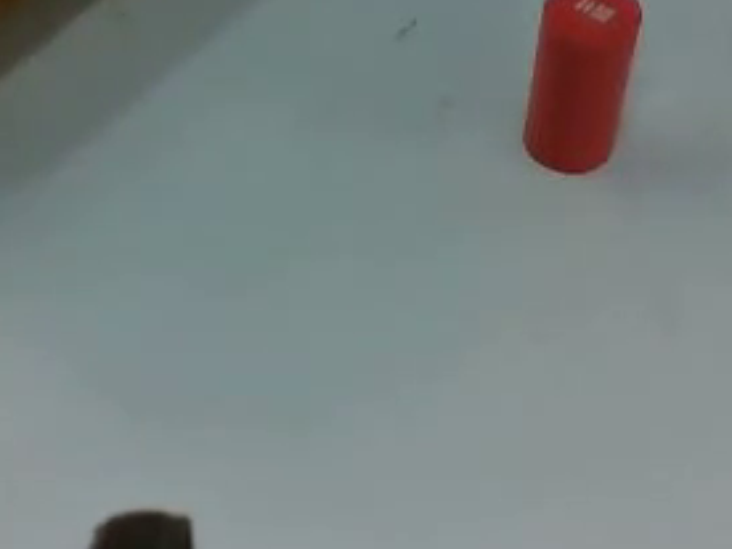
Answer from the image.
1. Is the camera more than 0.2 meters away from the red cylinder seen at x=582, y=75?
Yes
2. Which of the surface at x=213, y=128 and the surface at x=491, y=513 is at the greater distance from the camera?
The surface at x=213, y=128
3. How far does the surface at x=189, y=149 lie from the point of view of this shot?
0.523 meters
